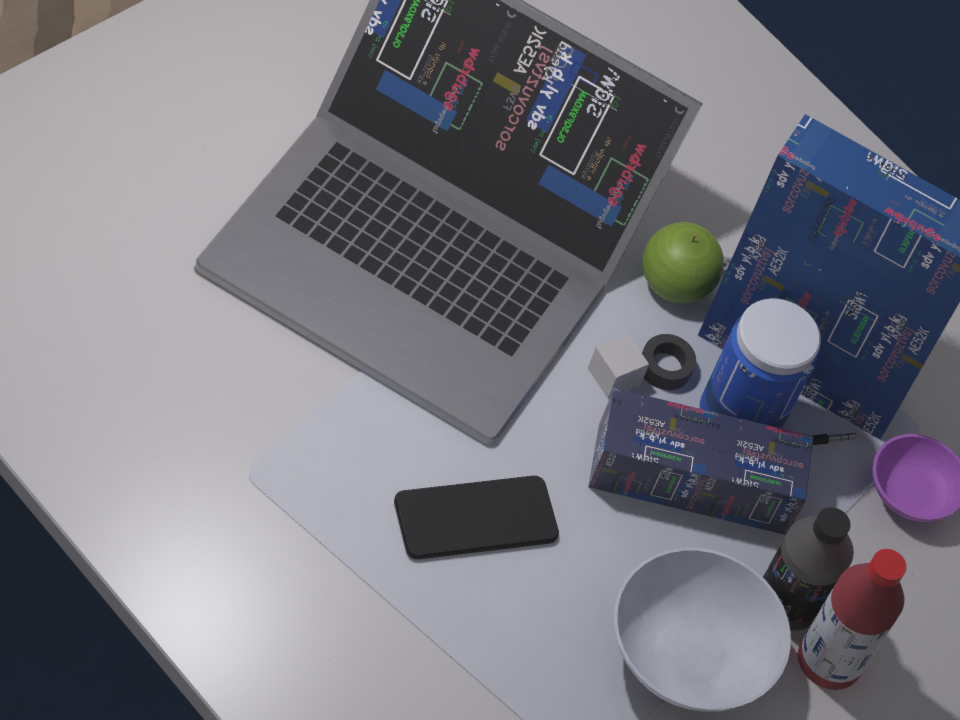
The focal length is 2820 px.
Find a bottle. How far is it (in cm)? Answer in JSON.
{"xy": [853, 621], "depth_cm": 241.2}
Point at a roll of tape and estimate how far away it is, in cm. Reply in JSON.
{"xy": [676, 351], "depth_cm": 266.8}
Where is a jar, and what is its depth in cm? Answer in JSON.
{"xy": [764, 363], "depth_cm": 251.6}
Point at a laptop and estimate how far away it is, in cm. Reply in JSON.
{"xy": [456, 201], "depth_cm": 271.4}
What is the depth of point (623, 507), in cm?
257.3
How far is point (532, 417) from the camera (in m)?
2.609
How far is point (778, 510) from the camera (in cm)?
255.6
